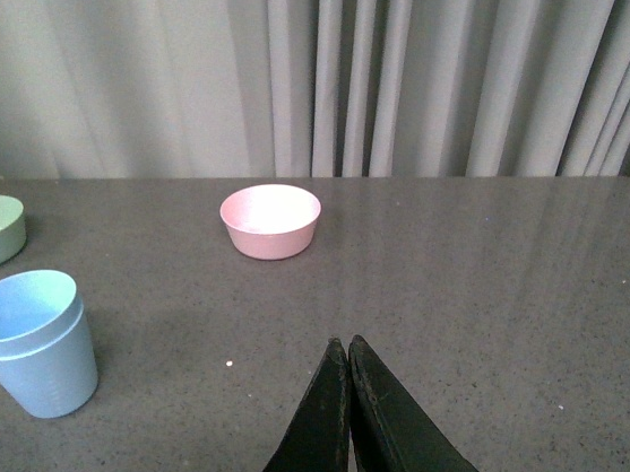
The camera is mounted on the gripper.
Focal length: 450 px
Input: Compute the depth of the pink bowl near x=272, y=220 in camera coordinates. I need it in centimeters.
Output: 59.8
Input: What distance separates pixel x=272, y=329 from the camera in centimeters?
Output: 42.9
Input: How far from pixel x=41, y=332 is the pink bowl near x=272, y=220 in centimeters?
Output: 33.9
Input: Give the range difference of pixel x=247, y=261 relative to pixel x=606, y=325. I need it in centimeters.
Output: 9.1
